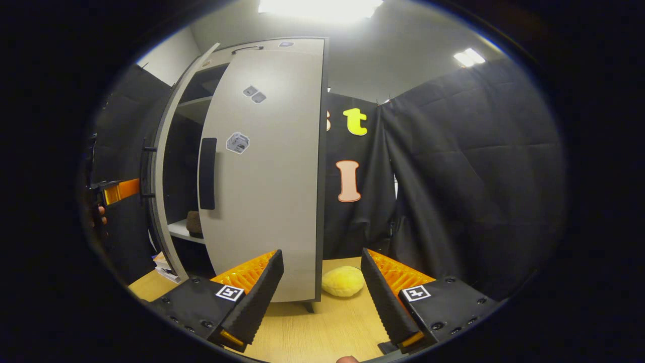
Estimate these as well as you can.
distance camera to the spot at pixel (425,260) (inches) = 27
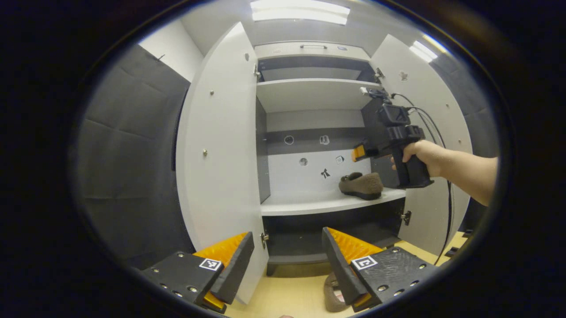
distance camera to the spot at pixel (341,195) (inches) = 20
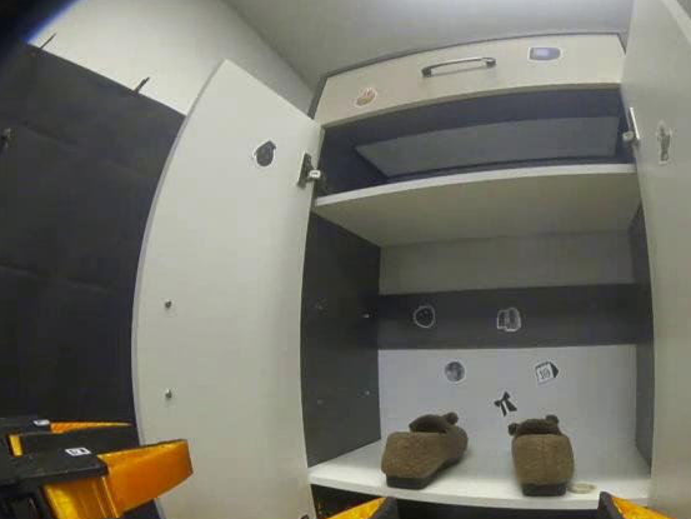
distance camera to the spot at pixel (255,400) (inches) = 18
